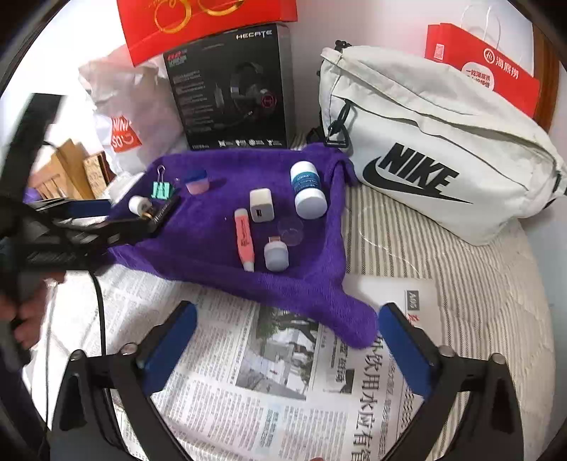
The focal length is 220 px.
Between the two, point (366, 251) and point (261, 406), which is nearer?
point (261, 406)

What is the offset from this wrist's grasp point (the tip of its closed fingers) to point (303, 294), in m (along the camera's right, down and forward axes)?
(0.010, 0.004, 0.038)

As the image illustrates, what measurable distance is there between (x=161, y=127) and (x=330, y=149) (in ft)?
1.055

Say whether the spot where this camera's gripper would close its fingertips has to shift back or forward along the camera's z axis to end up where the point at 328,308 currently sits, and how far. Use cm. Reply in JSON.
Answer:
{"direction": "forward", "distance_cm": 3.4}

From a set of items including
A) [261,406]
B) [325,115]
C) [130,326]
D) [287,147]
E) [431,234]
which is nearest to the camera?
[261,406]

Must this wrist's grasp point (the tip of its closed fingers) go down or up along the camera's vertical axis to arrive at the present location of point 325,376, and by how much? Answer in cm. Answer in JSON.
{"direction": "down", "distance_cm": 7.4}

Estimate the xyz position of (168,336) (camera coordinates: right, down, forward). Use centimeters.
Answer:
(-5.0, 3.9, 7.4)

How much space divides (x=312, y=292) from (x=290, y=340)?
5.1 centimetres

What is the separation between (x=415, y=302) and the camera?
0.581 ft

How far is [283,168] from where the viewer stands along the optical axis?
306 mm

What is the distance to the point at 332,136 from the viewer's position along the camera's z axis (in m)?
0.258

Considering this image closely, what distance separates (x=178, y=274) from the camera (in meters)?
0.204

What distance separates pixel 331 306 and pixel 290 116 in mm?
346

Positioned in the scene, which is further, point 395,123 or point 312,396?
point 395,123

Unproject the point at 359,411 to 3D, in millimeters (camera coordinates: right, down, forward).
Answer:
(57, 137, 130)

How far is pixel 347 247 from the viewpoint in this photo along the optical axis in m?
0.235

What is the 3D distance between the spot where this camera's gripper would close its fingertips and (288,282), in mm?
42

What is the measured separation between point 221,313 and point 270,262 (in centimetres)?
6.9

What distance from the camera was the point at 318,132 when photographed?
369mm

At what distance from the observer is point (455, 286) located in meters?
0.189

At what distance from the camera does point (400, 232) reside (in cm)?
24.2

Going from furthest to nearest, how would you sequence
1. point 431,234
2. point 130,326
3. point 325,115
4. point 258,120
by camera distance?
1. point 258,120
2. point 325,115
3. point 431,234
4. point 130,326

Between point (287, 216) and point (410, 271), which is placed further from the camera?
point (287, 216)

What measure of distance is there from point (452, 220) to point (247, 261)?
0.251 m

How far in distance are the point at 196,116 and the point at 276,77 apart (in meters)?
0.171

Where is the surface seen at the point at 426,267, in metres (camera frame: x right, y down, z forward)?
(0.153, 0.028, 0.209)

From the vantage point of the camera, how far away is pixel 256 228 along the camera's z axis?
0.254 meters
